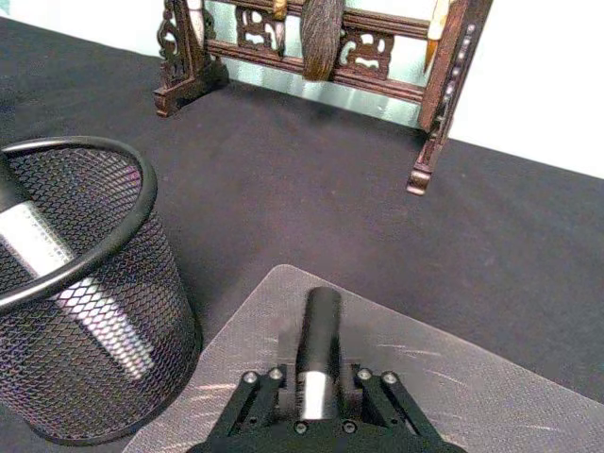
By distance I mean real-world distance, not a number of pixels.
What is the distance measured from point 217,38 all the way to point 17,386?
0.377 m

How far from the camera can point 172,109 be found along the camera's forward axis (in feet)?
1.197

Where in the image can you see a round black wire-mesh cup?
[80, 283]

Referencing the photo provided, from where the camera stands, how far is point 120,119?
0.356m

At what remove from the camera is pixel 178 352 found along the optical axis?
16.2 centimetres

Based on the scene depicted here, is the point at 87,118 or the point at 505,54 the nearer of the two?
the point at 505,54

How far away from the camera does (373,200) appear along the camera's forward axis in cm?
27.4

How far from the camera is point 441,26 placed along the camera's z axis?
24.1cm

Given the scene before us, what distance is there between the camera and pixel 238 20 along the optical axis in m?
0.320

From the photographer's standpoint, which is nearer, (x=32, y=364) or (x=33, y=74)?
(x=32, y=364)

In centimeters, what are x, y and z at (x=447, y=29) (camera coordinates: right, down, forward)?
(9.8, -13.1, 24.4)

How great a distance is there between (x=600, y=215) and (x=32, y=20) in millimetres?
759

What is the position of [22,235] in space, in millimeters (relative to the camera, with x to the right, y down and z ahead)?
(-98, 3, 131)

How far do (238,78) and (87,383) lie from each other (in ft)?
1.221

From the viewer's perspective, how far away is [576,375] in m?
0.179

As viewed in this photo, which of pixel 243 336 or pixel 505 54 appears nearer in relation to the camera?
pixel 243 336

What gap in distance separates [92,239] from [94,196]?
0.073 feet

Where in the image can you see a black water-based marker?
[320, 326]

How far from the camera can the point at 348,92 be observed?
0.376m
